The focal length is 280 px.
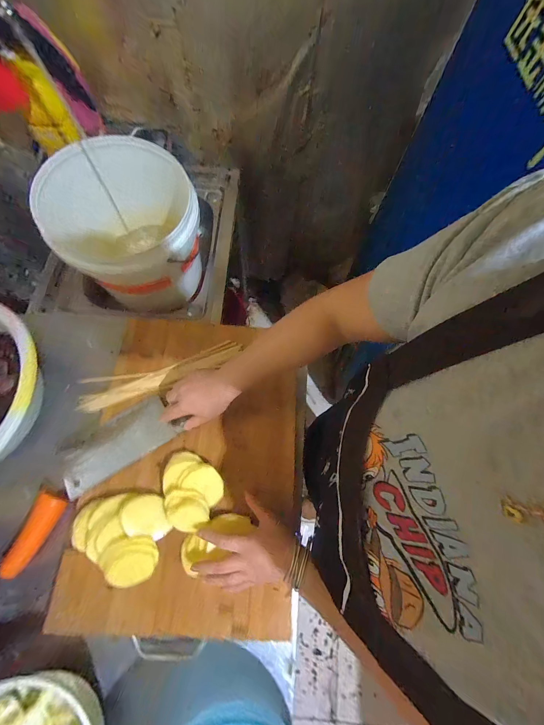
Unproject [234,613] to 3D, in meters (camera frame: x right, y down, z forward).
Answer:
(-0.058, 0.391, 0.435)

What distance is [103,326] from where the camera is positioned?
2.314 feet

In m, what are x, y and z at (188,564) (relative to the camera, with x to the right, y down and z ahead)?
(-0.126, 0.307, 0.423)

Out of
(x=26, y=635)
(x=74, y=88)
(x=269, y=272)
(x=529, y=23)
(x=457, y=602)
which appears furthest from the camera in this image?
(x=269, y=272)

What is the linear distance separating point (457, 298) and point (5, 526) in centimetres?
72.1

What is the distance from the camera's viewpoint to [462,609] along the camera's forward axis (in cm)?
17.5

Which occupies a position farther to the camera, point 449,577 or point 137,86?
point 137,86

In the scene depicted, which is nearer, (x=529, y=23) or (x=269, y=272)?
(x=529, y=23)

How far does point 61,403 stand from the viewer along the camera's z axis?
60.9 centimetres

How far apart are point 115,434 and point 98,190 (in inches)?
24.73

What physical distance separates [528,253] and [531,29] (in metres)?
0.482

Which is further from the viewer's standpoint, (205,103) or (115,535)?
(205,103)

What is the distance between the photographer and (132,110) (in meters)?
0.880

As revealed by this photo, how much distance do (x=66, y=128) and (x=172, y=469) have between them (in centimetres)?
83.2

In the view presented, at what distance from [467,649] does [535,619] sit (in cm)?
5.2

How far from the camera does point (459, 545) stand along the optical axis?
17.9 centimetres

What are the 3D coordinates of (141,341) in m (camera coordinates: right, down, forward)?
(-0.267, -0.044, 0.566)

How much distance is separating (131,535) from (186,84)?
1.148m

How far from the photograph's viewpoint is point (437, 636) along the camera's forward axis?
0.182 metres

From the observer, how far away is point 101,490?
1.543 ft

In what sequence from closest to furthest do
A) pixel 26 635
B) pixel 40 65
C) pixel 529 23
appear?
1. pixel 529 23
2. pixel 26 635
3. pixel 40 65

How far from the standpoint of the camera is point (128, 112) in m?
0.882

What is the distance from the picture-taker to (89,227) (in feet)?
2.522
